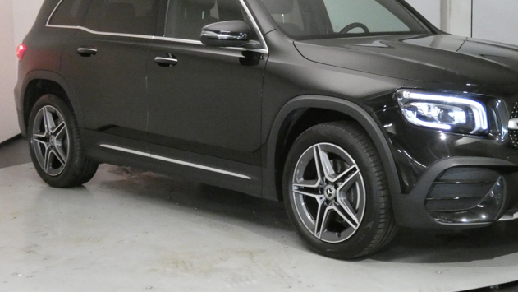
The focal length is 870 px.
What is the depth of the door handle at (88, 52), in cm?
604.2
